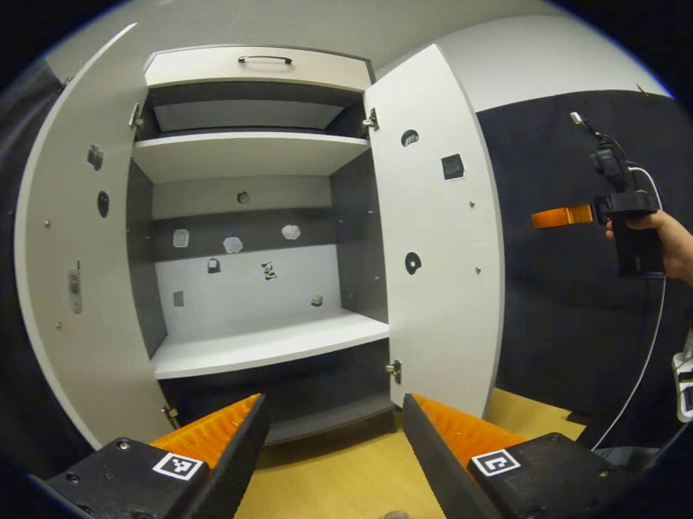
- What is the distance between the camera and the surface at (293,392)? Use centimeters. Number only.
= 59.9
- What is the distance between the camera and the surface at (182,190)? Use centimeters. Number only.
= 59.7
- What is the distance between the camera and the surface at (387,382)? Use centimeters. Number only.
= 56.0
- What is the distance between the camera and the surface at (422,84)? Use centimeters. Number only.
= 36.7
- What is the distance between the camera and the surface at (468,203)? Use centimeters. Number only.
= 33.9
